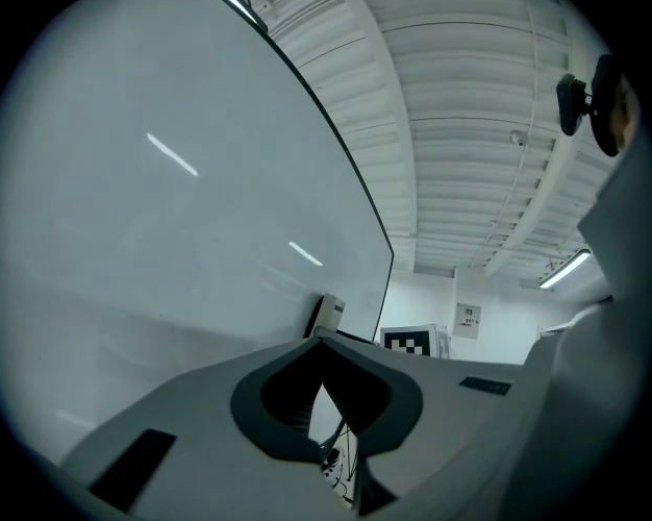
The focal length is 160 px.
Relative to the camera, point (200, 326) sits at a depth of 152 mm.
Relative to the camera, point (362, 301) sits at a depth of 511 mm.
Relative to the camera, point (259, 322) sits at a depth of 217 mm.
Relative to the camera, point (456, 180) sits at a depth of 1312 mm.
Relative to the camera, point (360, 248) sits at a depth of 463 mm.
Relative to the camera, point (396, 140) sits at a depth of 1207 mm.
